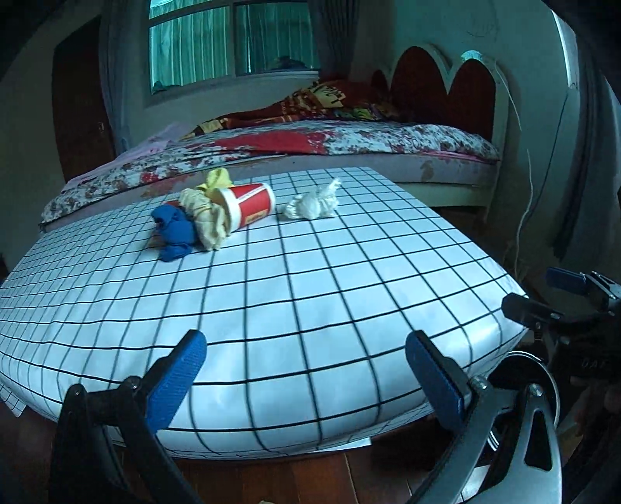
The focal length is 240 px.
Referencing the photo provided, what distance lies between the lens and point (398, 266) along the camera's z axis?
24.2 cm

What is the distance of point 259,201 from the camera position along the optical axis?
32.1 cm

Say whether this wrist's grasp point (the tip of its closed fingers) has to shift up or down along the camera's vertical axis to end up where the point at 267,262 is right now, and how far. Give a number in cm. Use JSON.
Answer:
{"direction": "up", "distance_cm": 3.8}

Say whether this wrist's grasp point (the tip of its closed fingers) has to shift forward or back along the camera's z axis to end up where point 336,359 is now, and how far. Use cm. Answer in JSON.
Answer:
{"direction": "forward", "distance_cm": 3.3}

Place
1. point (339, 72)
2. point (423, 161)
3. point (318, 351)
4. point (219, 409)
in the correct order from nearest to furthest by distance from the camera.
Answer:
point (219, 409) → point (318, 351) → point (423, 161) → point (339, 72)

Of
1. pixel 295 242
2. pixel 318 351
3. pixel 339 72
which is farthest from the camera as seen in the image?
pixel 339 72

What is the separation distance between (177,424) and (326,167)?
0.642 metres

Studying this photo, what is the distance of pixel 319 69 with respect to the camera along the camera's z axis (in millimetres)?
1532

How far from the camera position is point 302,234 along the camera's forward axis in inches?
12.16

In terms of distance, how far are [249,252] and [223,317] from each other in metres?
0.103

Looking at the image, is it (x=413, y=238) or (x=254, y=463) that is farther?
(x=254, y=463)

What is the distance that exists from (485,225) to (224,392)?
1.128 meters

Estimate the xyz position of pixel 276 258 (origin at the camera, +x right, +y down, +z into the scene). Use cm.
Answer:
(-3.0, -0.7, 27.2)

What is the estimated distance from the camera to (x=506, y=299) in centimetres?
11.5

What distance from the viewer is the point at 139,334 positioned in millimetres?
187

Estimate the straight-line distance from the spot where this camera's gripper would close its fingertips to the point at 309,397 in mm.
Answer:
57

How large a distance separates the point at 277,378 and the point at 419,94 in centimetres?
158.9

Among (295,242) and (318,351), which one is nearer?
(318,351)

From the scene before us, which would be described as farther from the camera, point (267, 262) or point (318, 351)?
point (267, 262)

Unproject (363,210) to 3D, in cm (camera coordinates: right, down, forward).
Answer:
(9.5, -8.5, 35.8)

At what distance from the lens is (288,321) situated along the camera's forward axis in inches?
7.75

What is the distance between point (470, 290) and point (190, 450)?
29.9cm

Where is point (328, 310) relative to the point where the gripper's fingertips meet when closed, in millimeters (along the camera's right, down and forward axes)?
(23, 5, 73)

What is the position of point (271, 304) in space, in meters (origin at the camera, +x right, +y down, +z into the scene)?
(-0.028, 0.036, 0.215)

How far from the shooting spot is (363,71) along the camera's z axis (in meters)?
1.476

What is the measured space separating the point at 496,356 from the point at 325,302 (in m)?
0.186

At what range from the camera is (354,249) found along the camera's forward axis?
10.80 inches
